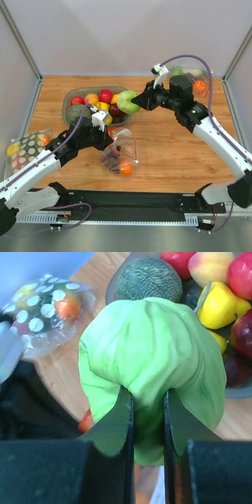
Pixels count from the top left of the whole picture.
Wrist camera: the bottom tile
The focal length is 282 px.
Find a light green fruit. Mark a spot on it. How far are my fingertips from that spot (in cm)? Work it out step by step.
Where the fingertips would meet: pixel (152, 392), depth ≈ 14.9 cm
Light green fruit: pixel (151, 352), depth ≈ 12.7 cm
Forward = object depth - fingertip depth = 12.7 - 14.9 = -2.2 cm
Right of the fingertips ≈ 0.0 cm
Down from the fingertips ≈ -2.1 cm
Straight-line distance = √(forward² + right² + down²) = √((-2.2)² + 0.0² + (-2.1)²) = 3.0 cm
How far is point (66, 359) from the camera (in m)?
0.608
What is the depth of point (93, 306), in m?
0.635
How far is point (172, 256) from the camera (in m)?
0.520
